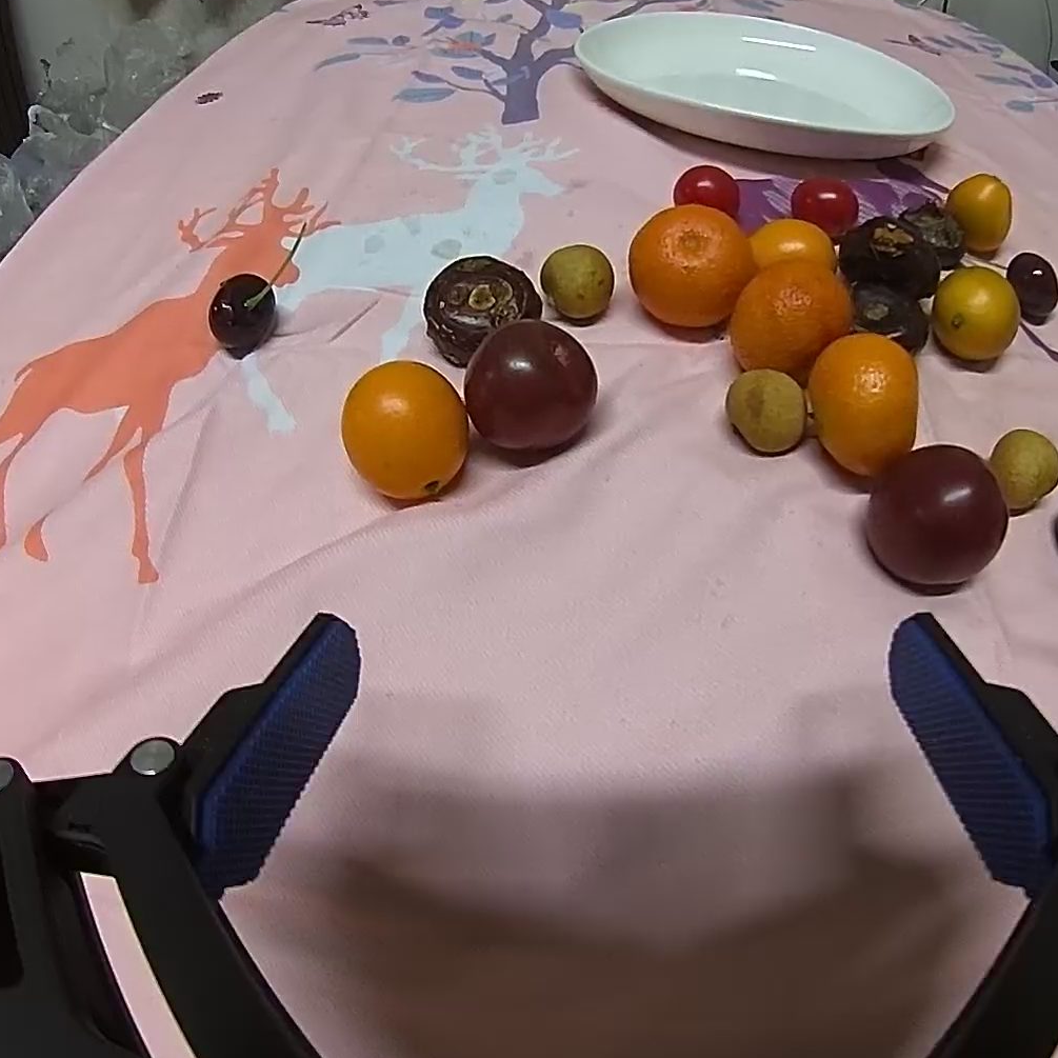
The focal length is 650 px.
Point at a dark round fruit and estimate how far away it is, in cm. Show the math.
Pixel: (527, 392)
Edges: (464, 385), (597, 385)
Size in pixels = 597 − 464 = 133 px
Real size ≈ 3.8 cm
Depth = focal length × real size / size in pixels = 650 × 3.8 / 133 = 18.6 cm
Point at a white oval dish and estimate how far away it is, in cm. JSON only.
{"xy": [733, 78], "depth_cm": 41.1}
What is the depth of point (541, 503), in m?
0.18
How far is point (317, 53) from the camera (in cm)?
44.7
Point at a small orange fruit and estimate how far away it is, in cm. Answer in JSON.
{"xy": [692, 259], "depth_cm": 21.6}
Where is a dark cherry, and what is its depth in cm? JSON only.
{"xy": [241, 325], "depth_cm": 21.1}
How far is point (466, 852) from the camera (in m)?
0.12
